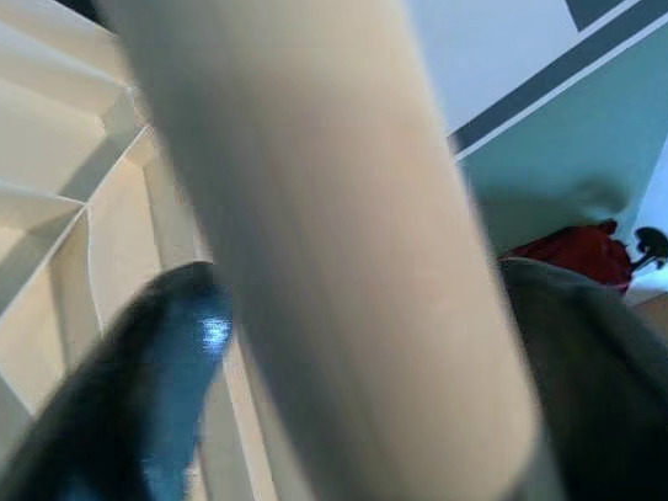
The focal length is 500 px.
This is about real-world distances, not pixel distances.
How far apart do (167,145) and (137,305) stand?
25 mm

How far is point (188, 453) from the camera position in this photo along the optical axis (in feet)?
0.231

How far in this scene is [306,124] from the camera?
2.27 inches

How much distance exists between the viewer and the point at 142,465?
6.0cm

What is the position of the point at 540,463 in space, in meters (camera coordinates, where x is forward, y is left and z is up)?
(0.063, -0.026, -0.027)

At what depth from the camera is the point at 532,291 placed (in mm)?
75

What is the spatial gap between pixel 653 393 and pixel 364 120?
0.152 ft

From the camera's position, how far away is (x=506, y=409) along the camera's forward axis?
6.1 centimetres

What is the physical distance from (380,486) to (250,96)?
0.048 meters

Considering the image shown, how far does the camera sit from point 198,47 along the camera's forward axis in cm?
6.0

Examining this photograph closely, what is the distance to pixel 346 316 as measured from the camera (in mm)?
58

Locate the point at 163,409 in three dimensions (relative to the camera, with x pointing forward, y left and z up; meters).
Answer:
(0.065, 0.023, -0.021)

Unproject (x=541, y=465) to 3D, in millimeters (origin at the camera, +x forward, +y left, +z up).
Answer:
(63, -26, -27)

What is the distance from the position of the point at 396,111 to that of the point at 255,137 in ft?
0.055

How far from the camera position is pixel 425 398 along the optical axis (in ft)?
0.189

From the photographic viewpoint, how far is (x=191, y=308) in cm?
7.7
